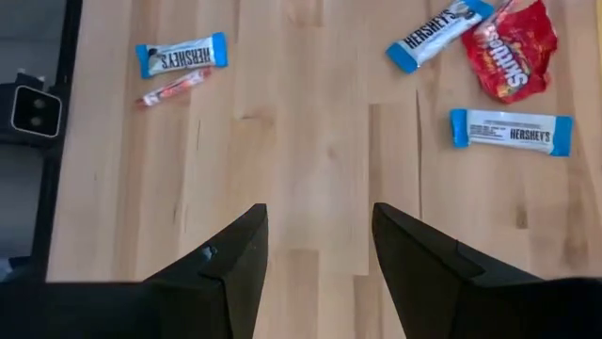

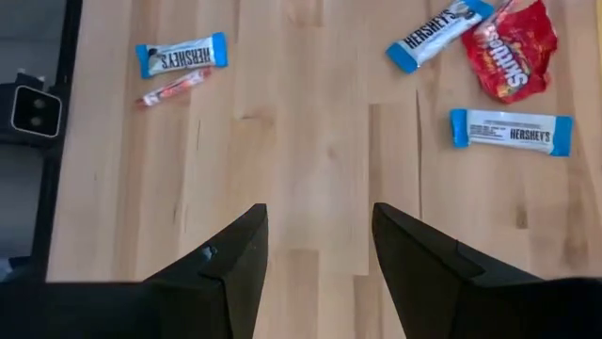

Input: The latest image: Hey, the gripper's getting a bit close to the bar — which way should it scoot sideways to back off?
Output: Left
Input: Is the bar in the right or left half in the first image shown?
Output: Right
